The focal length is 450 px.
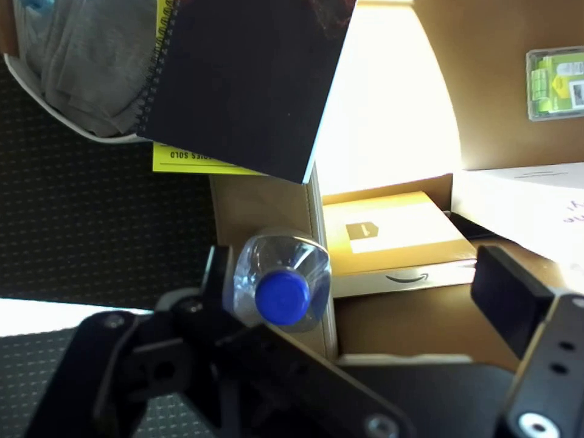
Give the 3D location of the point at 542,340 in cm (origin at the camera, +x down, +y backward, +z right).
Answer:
(2.6, -9.7, 5.3)

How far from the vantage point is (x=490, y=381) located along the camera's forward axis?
0.09m

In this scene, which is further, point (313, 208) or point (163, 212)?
point (163, 212)

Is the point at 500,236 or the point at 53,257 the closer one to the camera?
the point at 500,236

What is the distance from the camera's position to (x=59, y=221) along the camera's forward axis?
1071mm

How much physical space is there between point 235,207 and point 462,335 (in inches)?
9.52

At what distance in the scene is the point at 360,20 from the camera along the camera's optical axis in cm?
64.5

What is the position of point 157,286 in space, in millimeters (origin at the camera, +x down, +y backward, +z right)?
(167, -1083, -330)

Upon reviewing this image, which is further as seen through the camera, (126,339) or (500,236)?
(500,236)

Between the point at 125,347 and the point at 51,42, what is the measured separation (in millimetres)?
855

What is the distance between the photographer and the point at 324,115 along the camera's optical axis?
386 mm

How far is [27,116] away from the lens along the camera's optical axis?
106.9cm

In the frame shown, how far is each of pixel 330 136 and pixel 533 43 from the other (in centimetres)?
31.3

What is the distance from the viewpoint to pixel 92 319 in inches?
4.15

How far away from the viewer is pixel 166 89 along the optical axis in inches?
14.97

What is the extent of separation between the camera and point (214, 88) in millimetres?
382

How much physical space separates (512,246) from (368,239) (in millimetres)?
167

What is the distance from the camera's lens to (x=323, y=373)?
0.09m

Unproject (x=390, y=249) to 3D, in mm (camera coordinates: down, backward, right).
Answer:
(35, -518, 113)

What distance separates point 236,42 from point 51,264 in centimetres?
91.5

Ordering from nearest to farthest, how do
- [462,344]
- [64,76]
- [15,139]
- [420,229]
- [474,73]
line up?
1. [462,344]
2. [420,229]
3. [474,73]
4. [64,76]
5. [15,139]

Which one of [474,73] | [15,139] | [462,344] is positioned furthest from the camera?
[15,139]

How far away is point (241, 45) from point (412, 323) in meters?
0.30
